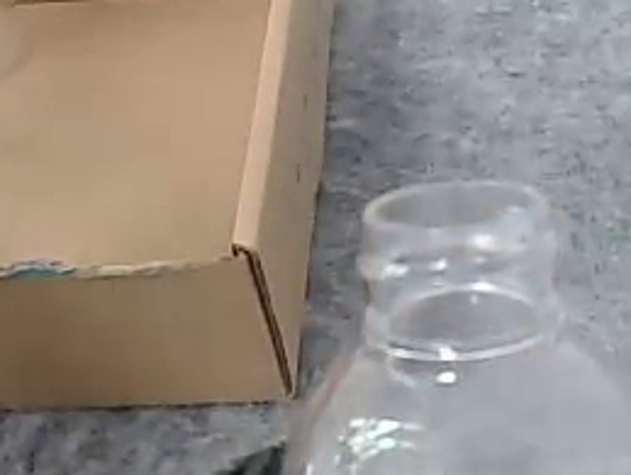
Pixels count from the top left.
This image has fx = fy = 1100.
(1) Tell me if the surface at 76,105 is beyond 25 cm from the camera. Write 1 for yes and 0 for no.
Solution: 1
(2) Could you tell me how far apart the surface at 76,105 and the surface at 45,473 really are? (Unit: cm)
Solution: 12.2 cm
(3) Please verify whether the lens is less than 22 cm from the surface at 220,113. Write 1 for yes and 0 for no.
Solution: 0
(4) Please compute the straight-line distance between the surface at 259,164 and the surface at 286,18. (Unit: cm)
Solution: 4.6 cm
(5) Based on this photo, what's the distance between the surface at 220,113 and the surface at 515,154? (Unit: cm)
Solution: 8.5 cm
